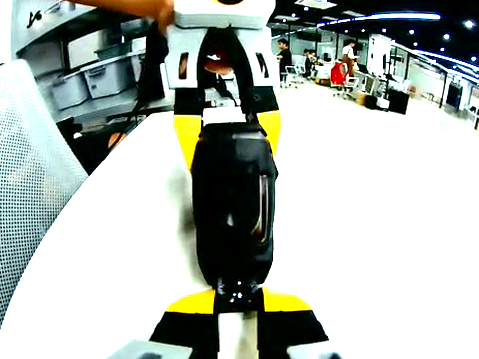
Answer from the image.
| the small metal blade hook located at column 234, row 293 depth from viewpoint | 10.9 centimeters |
